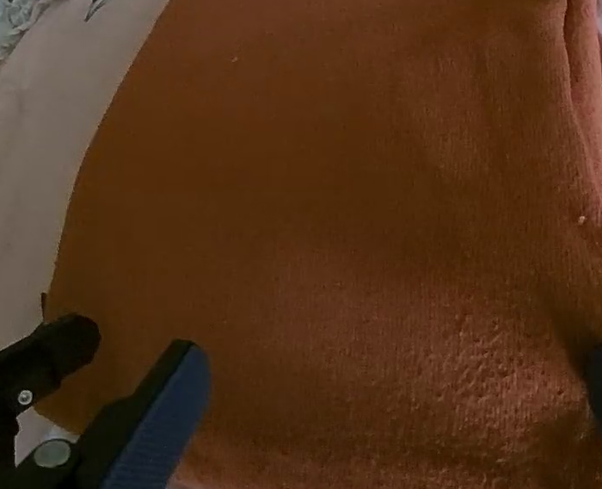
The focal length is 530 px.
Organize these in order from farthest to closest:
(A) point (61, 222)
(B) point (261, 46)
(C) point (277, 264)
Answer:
(A) point (61, 222), (B) point (261, 46), (C) point (277, 264)

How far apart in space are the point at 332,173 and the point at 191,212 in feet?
0.19

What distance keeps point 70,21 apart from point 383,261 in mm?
430

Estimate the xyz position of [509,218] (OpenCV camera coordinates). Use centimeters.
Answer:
(5.8, -0.7, 14.1)

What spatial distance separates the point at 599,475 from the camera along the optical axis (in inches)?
3.95

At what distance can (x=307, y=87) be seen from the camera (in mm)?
203

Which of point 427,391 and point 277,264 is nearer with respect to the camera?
point 427,391

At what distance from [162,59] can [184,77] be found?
2.8cm

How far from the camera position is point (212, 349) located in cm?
17.3

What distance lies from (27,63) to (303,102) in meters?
0.37

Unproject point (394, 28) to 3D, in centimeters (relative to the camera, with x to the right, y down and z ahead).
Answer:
(3.5, -8.6, 19.6)

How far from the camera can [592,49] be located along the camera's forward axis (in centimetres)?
15.4

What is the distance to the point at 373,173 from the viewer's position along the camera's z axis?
0.17 meters

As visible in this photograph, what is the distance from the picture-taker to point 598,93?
149 millimetres

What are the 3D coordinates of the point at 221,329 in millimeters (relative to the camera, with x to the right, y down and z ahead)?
(-27, 28, 174)

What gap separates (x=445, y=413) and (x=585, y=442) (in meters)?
0.04

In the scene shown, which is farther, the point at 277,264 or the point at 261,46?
the point at 261,46

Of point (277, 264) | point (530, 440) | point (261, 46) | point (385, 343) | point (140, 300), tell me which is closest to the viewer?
point (530, 440)

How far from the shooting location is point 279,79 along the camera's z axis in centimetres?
21.3

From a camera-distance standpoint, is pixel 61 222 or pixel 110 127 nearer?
pixel 110 127

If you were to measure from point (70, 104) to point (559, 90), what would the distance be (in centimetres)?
33.5

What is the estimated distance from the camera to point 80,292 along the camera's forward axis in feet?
0.72

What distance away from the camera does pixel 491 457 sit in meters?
0.12
